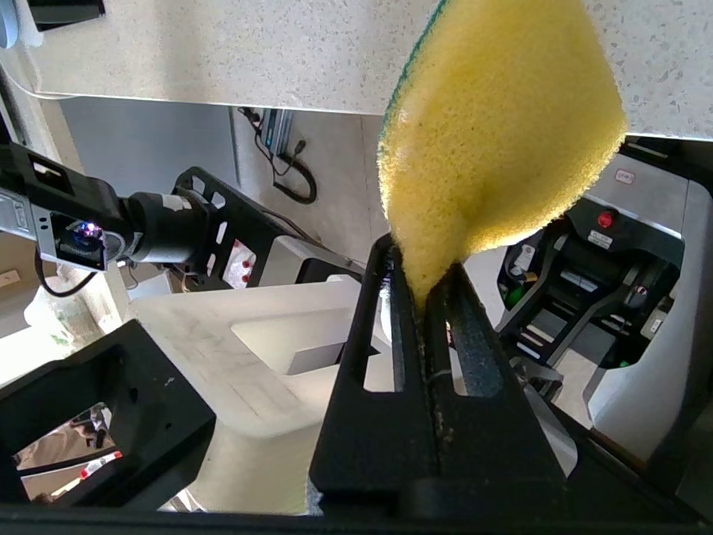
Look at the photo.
Operator: which one is more distant pixel (27, 198) or pixel (100, 60)
Answer in JSON.
Robot: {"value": "pixel (100, 60)"}
Operator: Distance between pixel (90, 62) and pixel (100, 60) please
I need it in inches. Answer in JSON.
Robot: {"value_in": 1.8}
Operator: depth check: pixel (229, 260) vs pixel (53, 329), which is farther
Answer in JSON.
Robot: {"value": "pixel (53, 329)"}
Operator: How far does the camera sit from pixel (90, 62)? I need it in inches. Answer in JSON.
Robot: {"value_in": 28.1}
Operator: From the camera, how far is pixel (655, 370)? I need it in inches. Answer in JSON.
Robot: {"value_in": 34.1}
